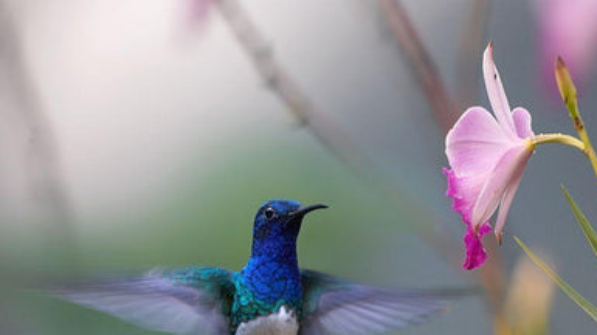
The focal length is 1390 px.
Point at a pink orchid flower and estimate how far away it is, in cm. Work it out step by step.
Location: (487, 162)
Opposite edges: (472, 269), (490, 44)
Span in pixels = sqrt((490 - 472)^2 + (269 - 44)^2) = 226 px
True span ≈ 6.3 cm
Distance from the camera = focal length * true span / span in pixels = 1390 * 6.3 / 226 = 38.7 cm
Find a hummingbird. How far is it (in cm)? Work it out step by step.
Location: (253, 312)
Opposite edges: (58, 293), (452, 290)
Span in pixels = sqrt((452 - 58)^2 + (293 - 290)^2) = 394 px
True span ≈ 12.9 cm
Distance from the camera = focal length * true span / span in pixels = 1390 * 12.9 / 394 = 45.5 cm
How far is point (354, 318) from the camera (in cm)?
48.0
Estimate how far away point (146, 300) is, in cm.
44.4
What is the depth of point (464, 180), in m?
0.389
